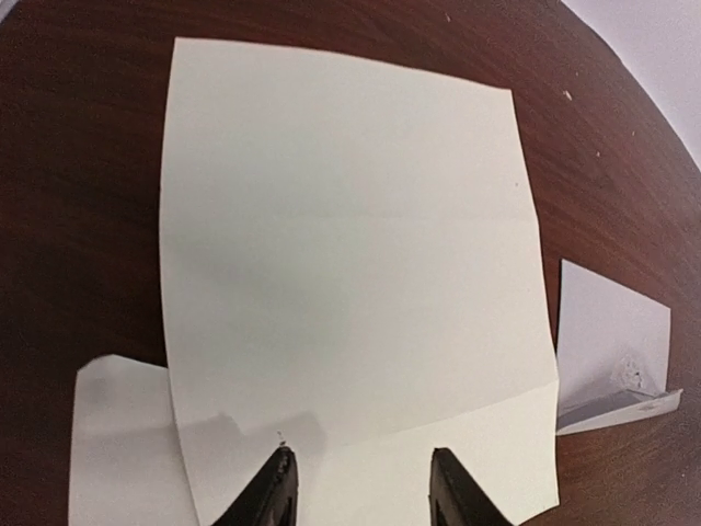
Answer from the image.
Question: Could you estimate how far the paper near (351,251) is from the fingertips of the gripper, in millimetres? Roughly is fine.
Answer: 84

